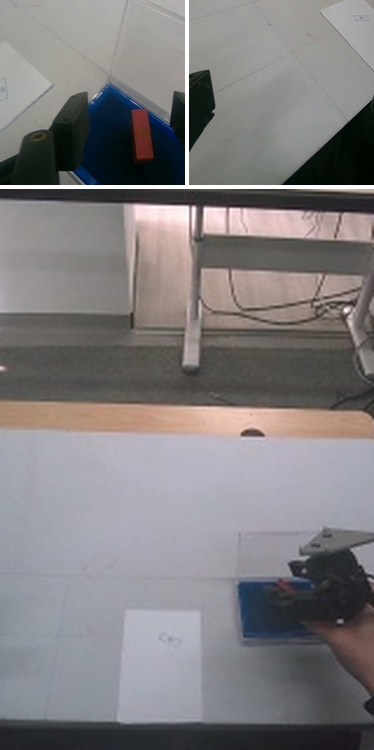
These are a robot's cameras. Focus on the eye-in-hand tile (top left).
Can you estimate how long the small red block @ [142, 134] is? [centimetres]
Approx. 3.9 cm.
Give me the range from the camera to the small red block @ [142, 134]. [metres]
Approx. 0.128 m.
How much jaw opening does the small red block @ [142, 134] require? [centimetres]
Approx. 1.3 cm.
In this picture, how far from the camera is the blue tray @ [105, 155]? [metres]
Approx. 0.145 m.
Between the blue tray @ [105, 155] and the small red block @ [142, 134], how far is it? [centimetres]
Approx. 3.9 cm.
